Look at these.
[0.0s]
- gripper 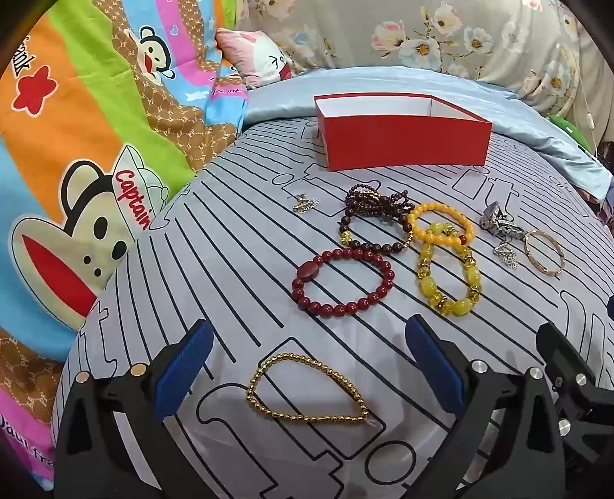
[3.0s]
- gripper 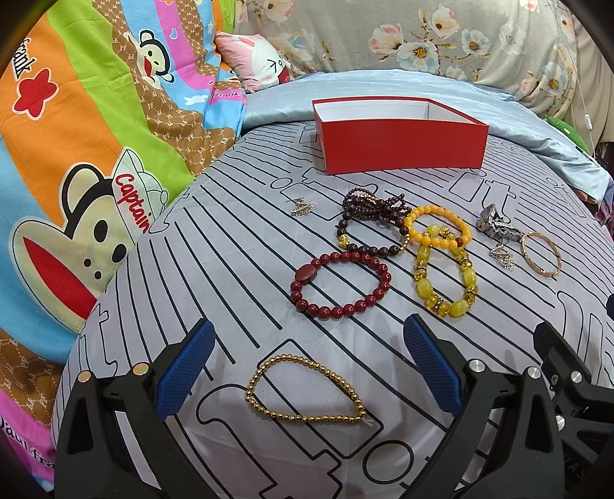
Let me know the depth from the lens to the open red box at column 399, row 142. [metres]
0.237
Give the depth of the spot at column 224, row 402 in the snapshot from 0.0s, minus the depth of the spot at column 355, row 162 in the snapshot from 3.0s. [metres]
-0.150
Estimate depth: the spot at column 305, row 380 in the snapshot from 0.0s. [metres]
0.115
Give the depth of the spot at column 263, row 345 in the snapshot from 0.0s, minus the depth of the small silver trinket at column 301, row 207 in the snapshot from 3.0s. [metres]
-0.094
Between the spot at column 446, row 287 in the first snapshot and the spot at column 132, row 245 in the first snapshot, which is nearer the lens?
spot at column 446, row 287 in the first snapshot
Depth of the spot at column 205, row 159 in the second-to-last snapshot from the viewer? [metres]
0.424
